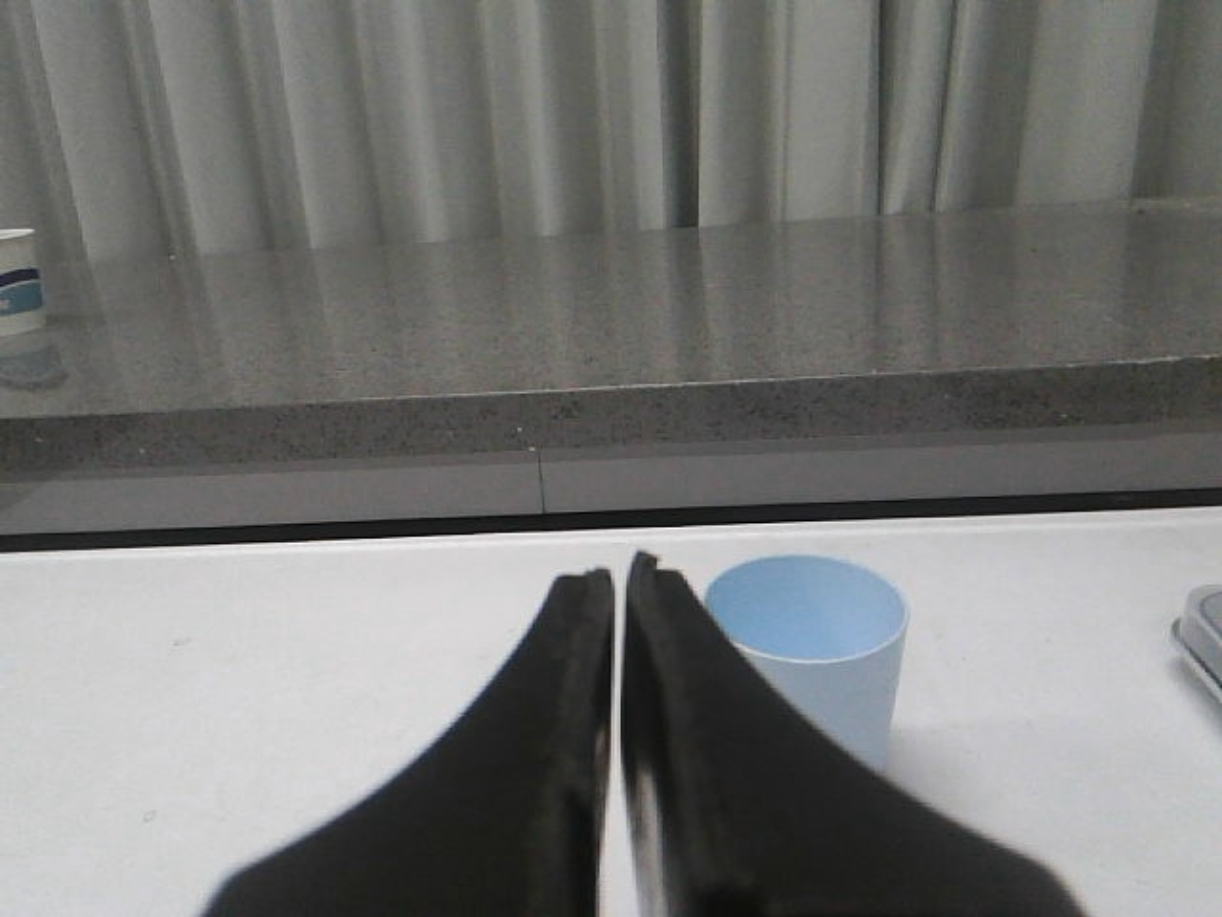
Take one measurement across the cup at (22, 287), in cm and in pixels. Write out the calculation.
Physical size ~ 8.8 cm
Opposite edges: (22, 230), (22, 331)
Apparent size = 331 - 230 = 101 px
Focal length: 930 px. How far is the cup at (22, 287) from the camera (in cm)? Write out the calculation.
Depth = focal length * physical size / apparent size = 930 * 8.8 / 101 = 81.0 cm
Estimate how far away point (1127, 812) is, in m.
0.352
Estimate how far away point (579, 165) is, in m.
1.168
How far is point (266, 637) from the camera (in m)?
0.502
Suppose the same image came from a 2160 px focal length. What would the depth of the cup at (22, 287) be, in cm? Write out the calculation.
Depth = focal length * physical size / apparent size = 2160 * 8.8 / 101 = 188.2 cm
